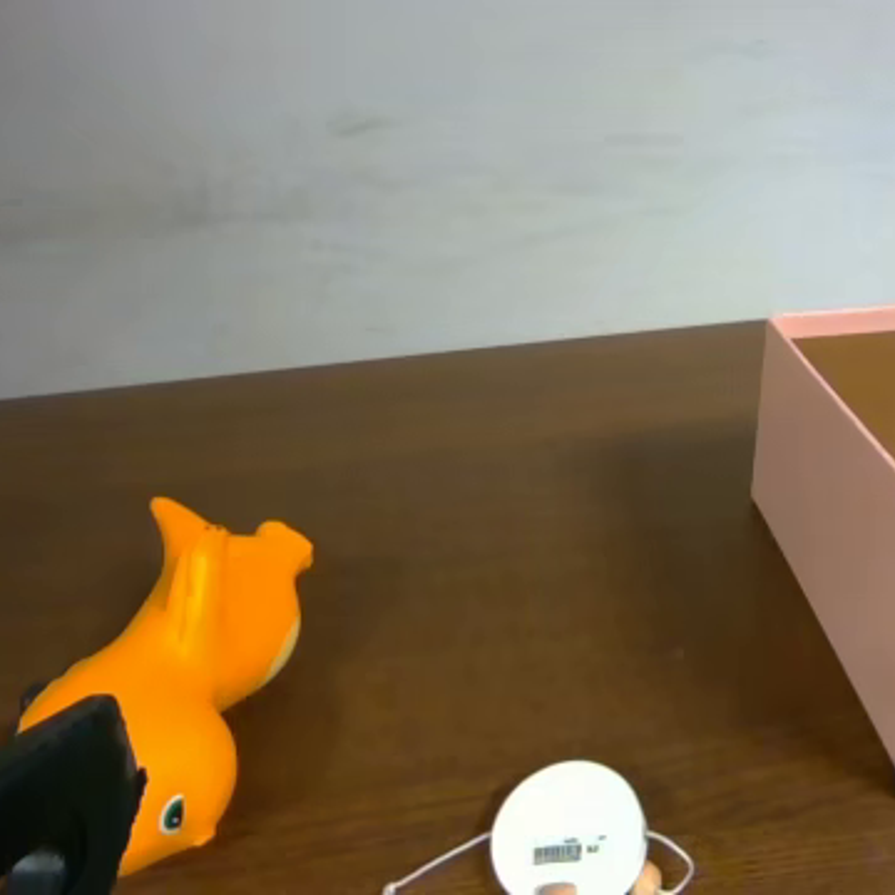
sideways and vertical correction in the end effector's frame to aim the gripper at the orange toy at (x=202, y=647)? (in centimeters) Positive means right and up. -11.2, -11.1
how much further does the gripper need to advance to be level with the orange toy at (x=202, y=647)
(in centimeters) 14.8
